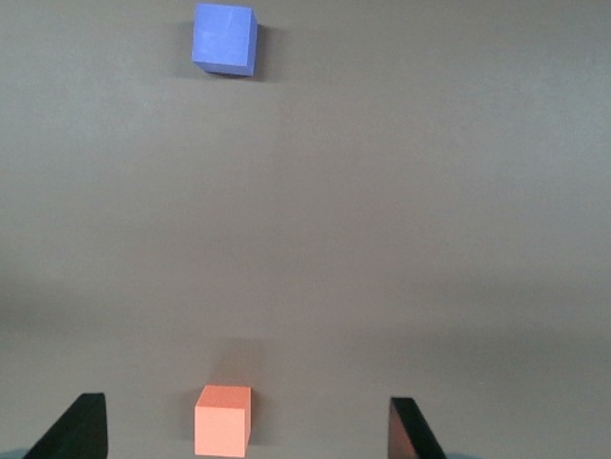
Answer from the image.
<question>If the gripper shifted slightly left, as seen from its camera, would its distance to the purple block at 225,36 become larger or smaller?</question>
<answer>smaller</answer>
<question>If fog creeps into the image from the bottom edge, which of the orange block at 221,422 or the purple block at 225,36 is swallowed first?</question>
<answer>the orange block</answer>
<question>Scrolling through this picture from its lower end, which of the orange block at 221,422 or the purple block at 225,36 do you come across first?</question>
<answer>the orange block</answer>
